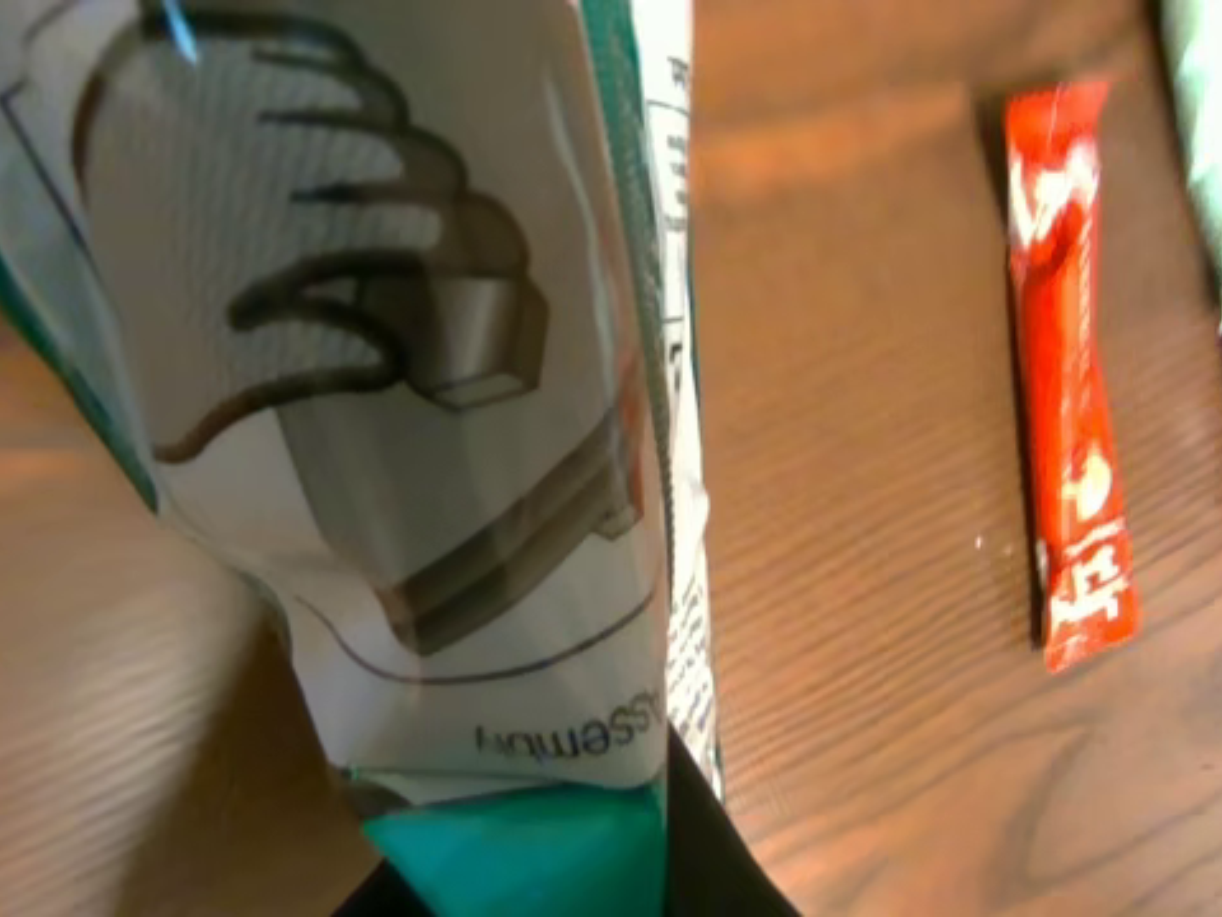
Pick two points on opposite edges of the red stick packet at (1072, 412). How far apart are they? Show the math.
True size ≈ 16.1 cm
Edge pixels: (1053, 90), (1087, 657)
Size in the image = √((1087 - 1053)² + (657 - 90)²) = 568 px
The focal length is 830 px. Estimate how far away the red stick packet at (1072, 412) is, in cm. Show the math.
Depth = focal length · true size / size in the image = 830 · 16.1 / 568 = 23.5 cm
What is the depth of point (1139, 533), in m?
0.25
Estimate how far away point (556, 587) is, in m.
0.07
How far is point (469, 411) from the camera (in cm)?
6.4
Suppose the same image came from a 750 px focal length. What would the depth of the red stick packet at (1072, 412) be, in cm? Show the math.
Depth = focal length · true size / size in the image = 750 · 16.1 / 568 = 21.3 cm
